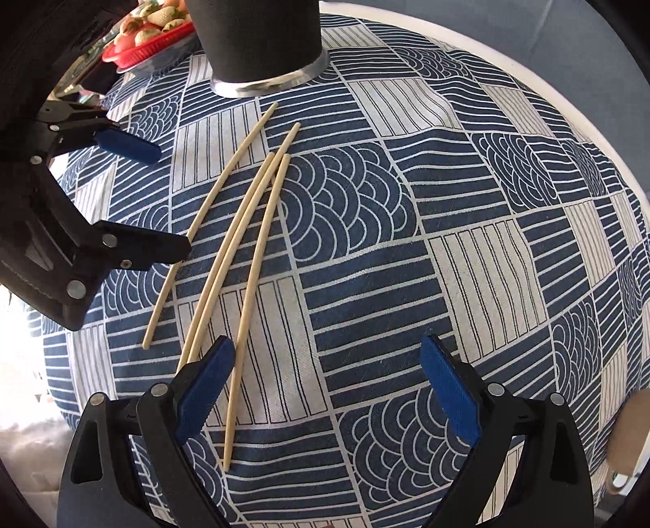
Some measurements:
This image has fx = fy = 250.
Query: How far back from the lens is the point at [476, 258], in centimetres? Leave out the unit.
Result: 12.4
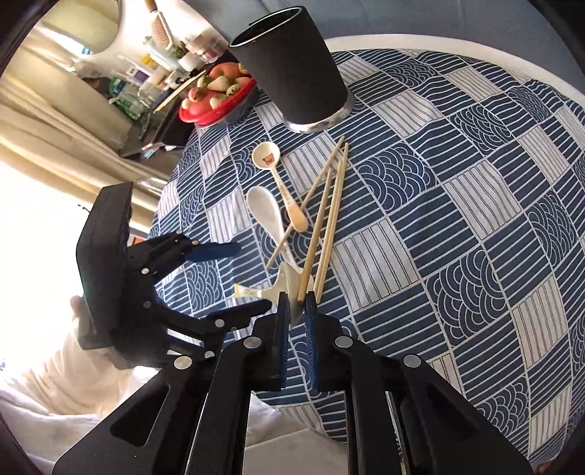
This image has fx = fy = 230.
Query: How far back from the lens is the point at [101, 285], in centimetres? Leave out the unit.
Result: 8.8
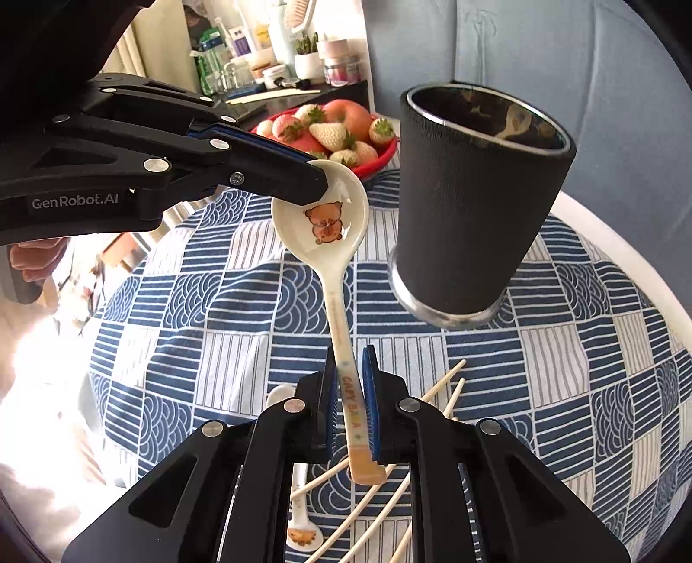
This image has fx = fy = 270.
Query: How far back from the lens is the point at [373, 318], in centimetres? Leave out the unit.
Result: 22.4
